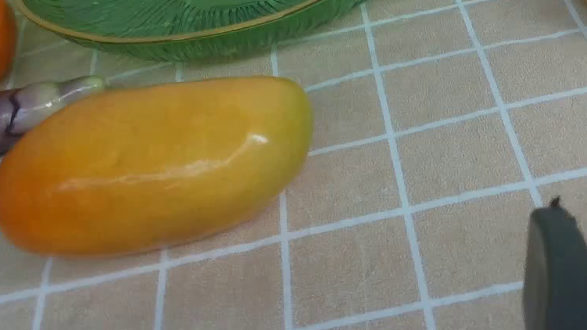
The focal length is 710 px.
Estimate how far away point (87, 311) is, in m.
0.27
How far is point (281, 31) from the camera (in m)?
0.34
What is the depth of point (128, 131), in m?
0.26
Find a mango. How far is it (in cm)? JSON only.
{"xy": [152, 163], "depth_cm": 24.9}
